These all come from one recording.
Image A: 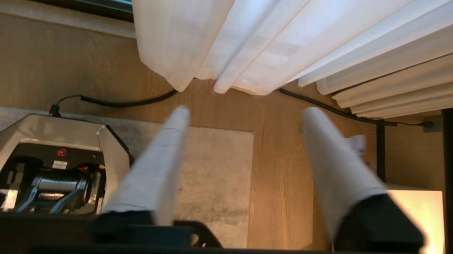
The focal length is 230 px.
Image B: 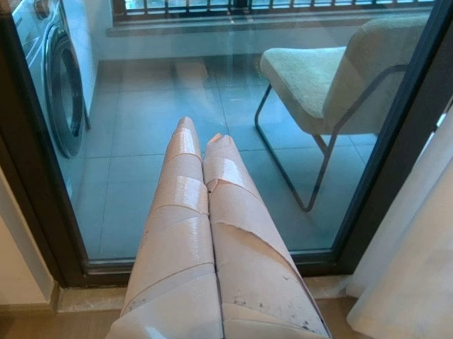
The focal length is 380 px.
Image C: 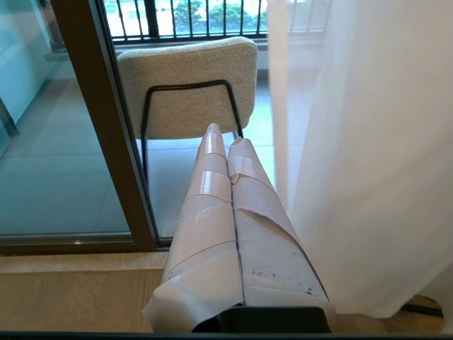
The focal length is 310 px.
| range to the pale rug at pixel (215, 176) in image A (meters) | 1.16 |
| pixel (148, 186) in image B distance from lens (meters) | 1.06 |
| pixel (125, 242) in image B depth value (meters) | 1.23 |
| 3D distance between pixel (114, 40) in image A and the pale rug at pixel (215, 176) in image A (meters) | 0.84 |
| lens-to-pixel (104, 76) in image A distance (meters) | 1.07 |
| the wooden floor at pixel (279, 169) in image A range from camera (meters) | 1.28 |
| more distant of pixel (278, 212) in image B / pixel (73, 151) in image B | pixel (278, 212) in image B |
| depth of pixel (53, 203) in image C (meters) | 1.12 |
